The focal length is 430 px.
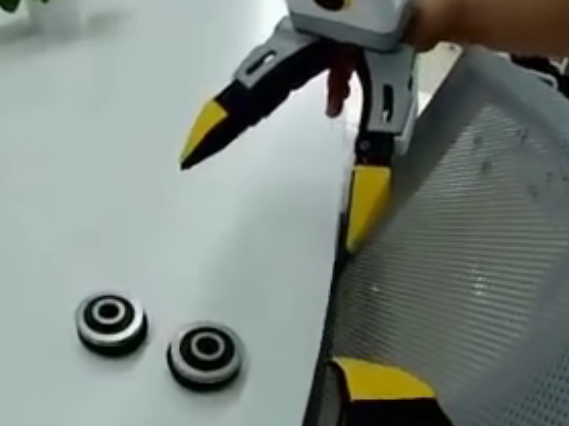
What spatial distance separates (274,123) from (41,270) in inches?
12.91

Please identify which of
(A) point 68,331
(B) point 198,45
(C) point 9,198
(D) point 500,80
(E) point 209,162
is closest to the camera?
(A) point 68,331

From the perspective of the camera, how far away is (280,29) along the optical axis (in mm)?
284

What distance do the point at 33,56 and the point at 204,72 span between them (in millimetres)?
321

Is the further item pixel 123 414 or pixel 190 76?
pixel 190 76

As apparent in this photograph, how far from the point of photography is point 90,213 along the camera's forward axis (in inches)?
13.24

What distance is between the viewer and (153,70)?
0.616m

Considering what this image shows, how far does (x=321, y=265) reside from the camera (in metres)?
0.334

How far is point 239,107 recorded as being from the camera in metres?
0.265

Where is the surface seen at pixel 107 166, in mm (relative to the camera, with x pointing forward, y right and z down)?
(395, -172, -45)

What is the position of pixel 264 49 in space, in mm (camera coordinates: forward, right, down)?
(277, -10, -109)

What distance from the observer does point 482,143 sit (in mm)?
281

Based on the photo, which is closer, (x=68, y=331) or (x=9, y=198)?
(x=68, y=331)

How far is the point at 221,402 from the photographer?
23.0 cm

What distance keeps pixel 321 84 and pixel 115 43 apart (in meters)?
0.387

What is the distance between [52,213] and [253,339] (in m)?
0.202

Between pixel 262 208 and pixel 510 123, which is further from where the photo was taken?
pixel 262 208

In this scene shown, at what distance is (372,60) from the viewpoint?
0.260 meters

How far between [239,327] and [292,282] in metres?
0.058

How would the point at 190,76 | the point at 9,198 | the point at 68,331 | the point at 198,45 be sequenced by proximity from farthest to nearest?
the point at 198,45
the point at 190,76
the point at 9,198
the point at 68,331

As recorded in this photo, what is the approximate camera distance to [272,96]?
27.7cm

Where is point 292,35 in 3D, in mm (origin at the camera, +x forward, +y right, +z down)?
(279, 10, -119)

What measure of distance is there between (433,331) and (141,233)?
228 millimetres
